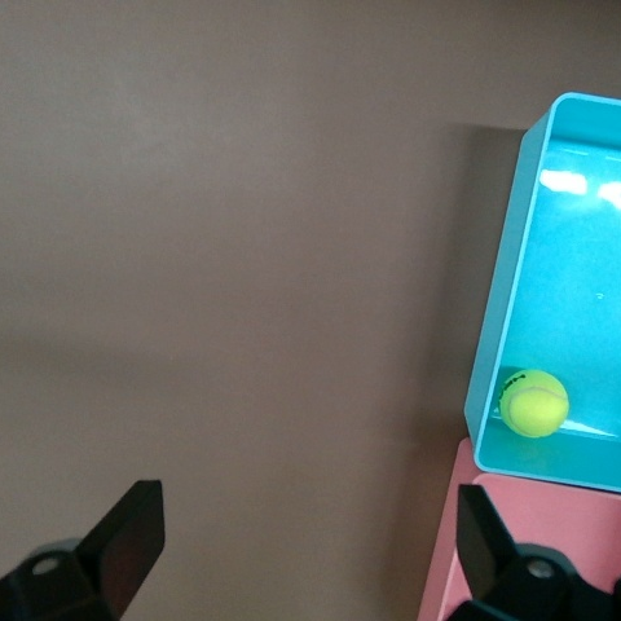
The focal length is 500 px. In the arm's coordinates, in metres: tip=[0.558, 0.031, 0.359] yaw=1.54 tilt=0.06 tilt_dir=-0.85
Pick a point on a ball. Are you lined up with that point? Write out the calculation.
Ball: pixel (533, 403)
Going straight down, the gripper lands at: (348, 315)
Gap right in the image ≈ 0.179 m
Gap up in the image ≈ -0.079 m
Image right, in the arm's axes = (cos(yaw), sin(yaw)) = (cos(1.54), sin(1.54)) = (0.031, 1.000)
Image up, in the arm's axes = (-sin(yaw), cos(yaw)) = (-1.000, 0.031)
Move = gap right × image right + gap up × image up = 0.179 × (0.031, 1.000) + (-0.079) × (-1.000, 0.031) = (0.085, 0.177) m
New position = tip + move = (0.558, 0.031) + (0.085, 0.177) = (0.643, 0.208) m
Distance to move = √(0.085² + 0.177²) = 0.196 m
Lined up (within 0.02 m)? 0.196 ≥ 0.02, so no
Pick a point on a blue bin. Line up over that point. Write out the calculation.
Blue bin: pixel (498, 325)
Going straight down, the gripper lands at: (348, 315)
Gap right in the image ≈ 0.137 m
Gap up in the image ≈ 0.001 m
Image right, in the arm's axes = (cos(yaw), sin(yaw)) = (cos(1.54), sin(1.54)) = (0.031, 1.000)
Image up, in the arm's axes = (-sin(yaw), cos(yaw)) = (-1.000, 0.031)
Move = gap right × image right + gap up × image up = 0.137 × (0.031, 1.000) + 0.001 × (-1.000, 0.031) = (0.003, 0.137) m
New position = tip + move = (0.558, 0.031) + (0.003, 0.137) = (0.561, 0.168) m
Distance to move = √(0.003² + 0.137²) = 0.137 m
Lined up before moving (within 0.02 m)? 0.137 ≥ 0.02, so no
